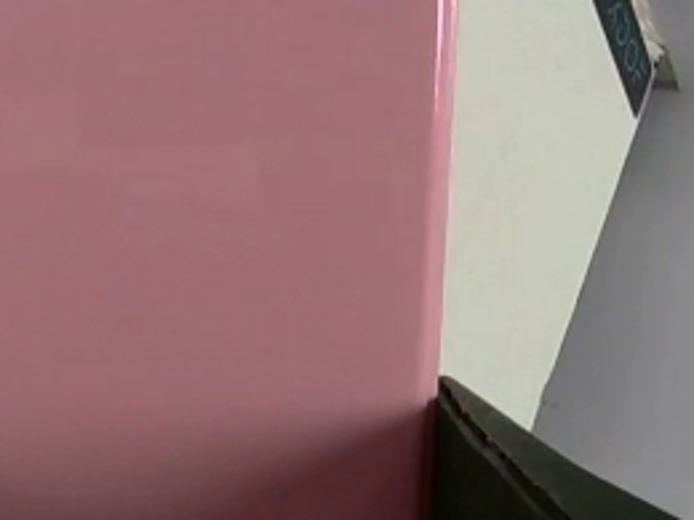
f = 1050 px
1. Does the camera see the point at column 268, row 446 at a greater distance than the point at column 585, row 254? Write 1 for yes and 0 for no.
0
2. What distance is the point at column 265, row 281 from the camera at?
It's roughly 4.8 inches from the lens.
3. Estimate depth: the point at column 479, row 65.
The point at column 479, row 65 sits about 16.6 inches away.
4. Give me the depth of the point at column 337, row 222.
4.9 inches.
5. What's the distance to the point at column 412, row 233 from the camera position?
Somewhere near 5.0 inches.
